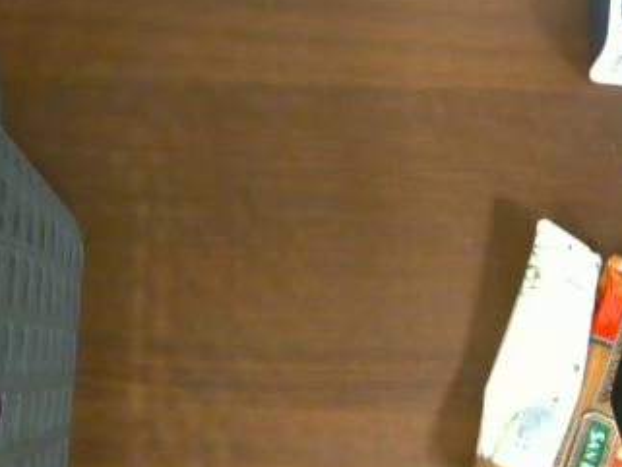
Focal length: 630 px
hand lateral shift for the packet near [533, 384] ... 167 millimeters to the right.
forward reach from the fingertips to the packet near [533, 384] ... 275 millimeters.
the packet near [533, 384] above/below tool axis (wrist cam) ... 289 millimeters down.
